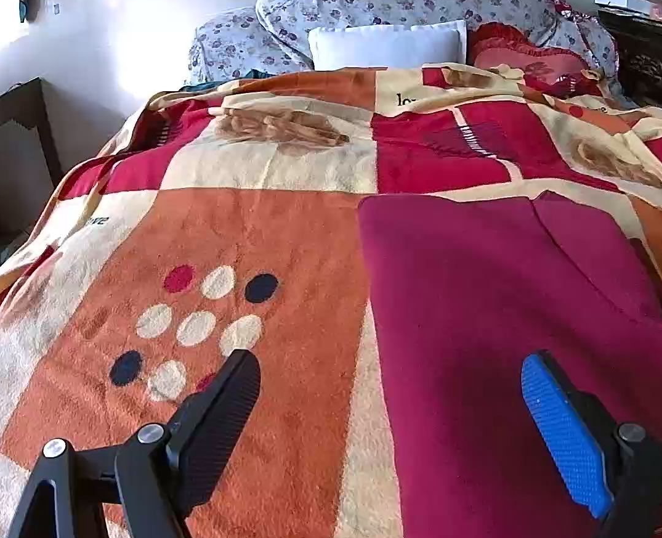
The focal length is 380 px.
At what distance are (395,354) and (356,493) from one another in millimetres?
80

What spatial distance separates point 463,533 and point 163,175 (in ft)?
1.481

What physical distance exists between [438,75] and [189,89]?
0.589m

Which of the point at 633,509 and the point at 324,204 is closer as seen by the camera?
the point at 633,509

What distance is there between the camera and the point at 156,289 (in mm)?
313

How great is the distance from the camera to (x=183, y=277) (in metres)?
0.322

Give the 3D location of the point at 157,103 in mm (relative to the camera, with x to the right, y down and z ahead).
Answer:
(-321, -285, 580)

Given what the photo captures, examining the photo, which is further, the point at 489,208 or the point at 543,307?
the point at 489,208

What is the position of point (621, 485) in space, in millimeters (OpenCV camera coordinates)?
(52, 43, 47)

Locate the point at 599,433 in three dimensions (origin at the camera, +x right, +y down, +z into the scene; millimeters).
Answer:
(57, 38, 62)

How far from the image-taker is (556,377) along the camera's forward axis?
0.086 m

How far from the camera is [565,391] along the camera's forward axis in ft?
0.262

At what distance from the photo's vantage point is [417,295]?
0.199 meters

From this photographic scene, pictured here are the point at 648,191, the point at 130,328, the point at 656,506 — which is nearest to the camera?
the point at 656,506

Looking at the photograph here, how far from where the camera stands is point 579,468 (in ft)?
0.203

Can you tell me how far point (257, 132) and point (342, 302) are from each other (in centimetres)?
30.4

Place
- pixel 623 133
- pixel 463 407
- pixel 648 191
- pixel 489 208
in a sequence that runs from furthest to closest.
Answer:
pixel 623 133, pixel 648 191, pixel 489 208, pixel 463 407

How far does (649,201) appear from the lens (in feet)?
0.986

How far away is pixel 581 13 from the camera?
2.653 feet

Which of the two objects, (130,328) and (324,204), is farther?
(324,204)

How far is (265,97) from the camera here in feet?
1.852

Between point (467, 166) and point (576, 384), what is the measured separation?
270mm

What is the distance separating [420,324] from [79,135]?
1859mm
